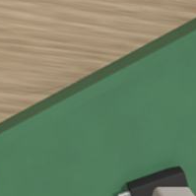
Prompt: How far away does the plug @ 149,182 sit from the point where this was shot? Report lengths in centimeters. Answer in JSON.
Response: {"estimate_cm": 26.2}

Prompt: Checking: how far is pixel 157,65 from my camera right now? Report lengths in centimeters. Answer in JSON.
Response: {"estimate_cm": 24.1}

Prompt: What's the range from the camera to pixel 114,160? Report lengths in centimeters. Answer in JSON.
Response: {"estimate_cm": 25.9}

